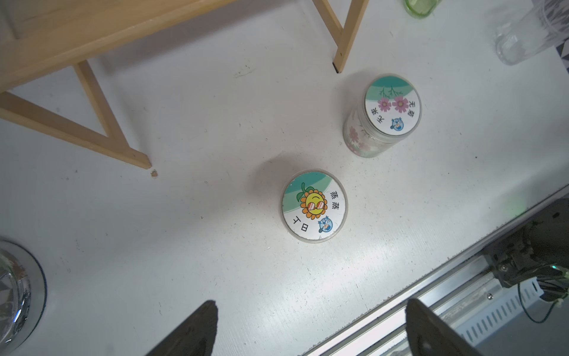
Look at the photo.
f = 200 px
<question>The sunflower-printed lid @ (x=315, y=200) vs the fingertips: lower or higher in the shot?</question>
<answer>higher</answer>
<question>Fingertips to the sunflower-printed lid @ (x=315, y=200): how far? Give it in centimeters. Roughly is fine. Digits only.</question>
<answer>15</answer>
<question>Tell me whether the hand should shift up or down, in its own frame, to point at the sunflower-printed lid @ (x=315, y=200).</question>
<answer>down</answer>
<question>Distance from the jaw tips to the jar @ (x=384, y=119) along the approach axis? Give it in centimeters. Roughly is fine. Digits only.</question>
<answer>20</answer>
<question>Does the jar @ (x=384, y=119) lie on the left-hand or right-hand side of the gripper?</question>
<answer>right</answer>
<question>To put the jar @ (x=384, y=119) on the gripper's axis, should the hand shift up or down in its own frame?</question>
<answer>up</answer>
